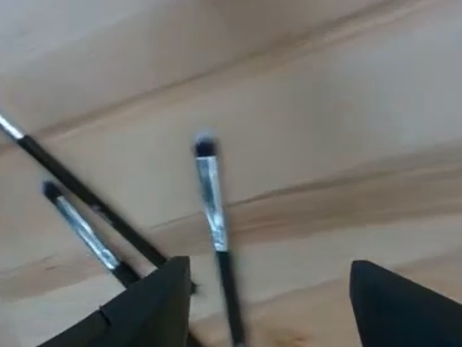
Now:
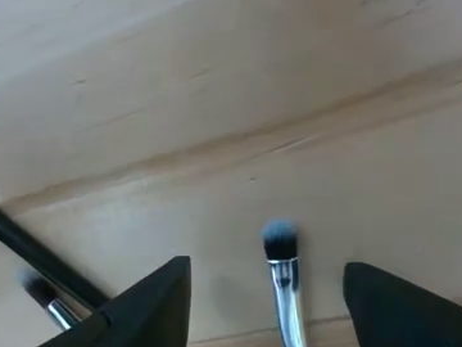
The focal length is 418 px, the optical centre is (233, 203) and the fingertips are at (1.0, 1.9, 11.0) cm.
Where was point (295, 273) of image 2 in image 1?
[215, 168]
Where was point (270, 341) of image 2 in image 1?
[200, 220]
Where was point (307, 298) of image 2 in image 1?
[224, 187]
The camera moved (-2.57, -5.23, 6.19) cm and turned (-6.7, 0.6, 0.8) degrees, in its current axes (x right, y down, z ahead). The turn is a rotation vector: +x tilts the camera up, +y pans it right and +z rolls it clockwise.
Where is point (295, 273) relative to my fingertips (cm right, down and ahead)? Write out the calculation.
Match in image 1: (215, 168)
Lens distortion: small
Corrected for the turn = (215, 168) rotated by (6.7, -0.6, -0.8) degrees = (209, 118)
Shift in y = 118 - 273 = -155 px
Pixels from centre = 118 - 203 = -85 px
Depth = (focal length · move down - pixels from centre · move ahead) / shift = (418 · (-5.23) - (-85) · 6.19) / (-155) = (-2186.14 - (-526.15)) / (-155) = -1659.99 / (-155) = 10.7 cm
Right of the camera = (x - centre x) · depth / focal length = (295 - 233) · 10.7 / 418 = 1.6 cm
Down from the camera = (y - centre y) · depth / focal length = (273 - 203) · 10.7 / 418 = 1.8 cm
Offset = (right, down, depth) - fingertips = (1.6, 1.8, 10.7) - (1.0, 1.9, 11.0) = (0.6, -0.1, -0.3) cm
Between the fingers? yes
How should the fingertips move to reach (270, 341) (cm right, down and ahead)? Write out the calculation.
Match in image 1: (200, 220)
Lens distortion: small
Corrected for the turn = (200, 220) rotated by (6.7, -0.6, -0.8) degrees = (195, 172)
Shift in y = 172 - 341 = -169 px
Pixels from centre = 172 - 203 = -31 px
Depth = (focal length · move down - pixels from centre · move ahead) / shift = (418 · (-5.23) - (-31) · 6.19) / (-169) = (-2186.14 - (-191.89)) / (-169) = -1994.25 / (-169) = 11.8 cm
Right of the camera = (x - centre x) · depth / focal length = (270 - 233) · 11.8 / 418 = 1.0 cm
Down from the camera = (y - centre y) · depth / focal length = (341 - 203) · 11.8 / 418 = 3.9 cm
Offset = (right, down, depth) - fingertips = (1.0, 3.9, 11.8) - (1.0, 1.9, 11.0) = (0.0, 2.0, 0.8) cm
Between the fingers? no
